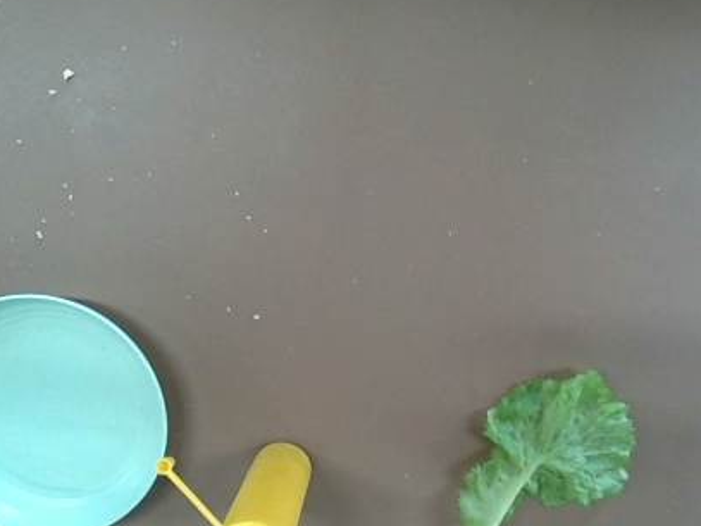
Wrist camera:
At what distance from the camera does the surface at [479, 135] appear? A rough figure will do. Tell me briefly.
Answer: Roughly 50 centimetres from the viewpoint.
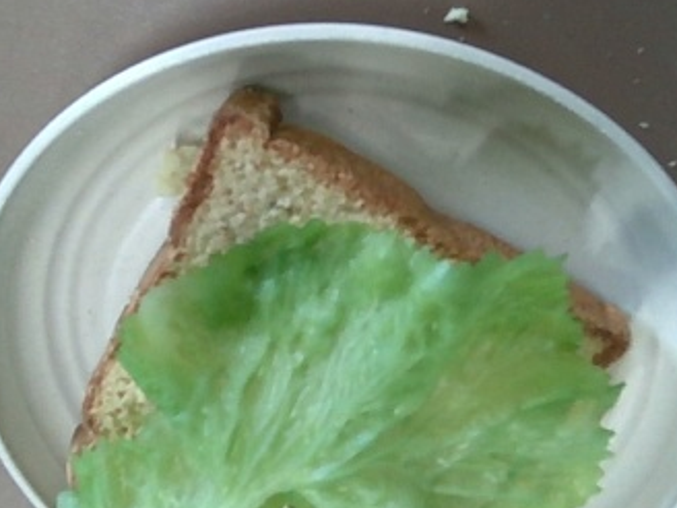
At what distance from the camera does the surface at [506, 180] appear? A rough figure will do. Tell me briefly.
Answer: Roughly 20 centimetres from the viewpoint.
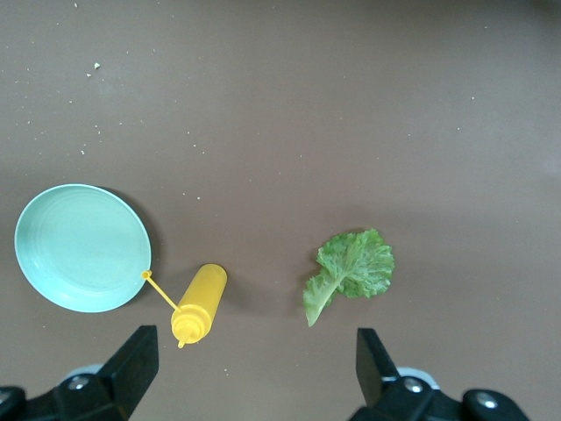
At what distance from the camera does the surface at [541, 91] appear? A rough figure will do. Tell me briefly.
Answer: Roughly 48 centimetres from the viewpoint.
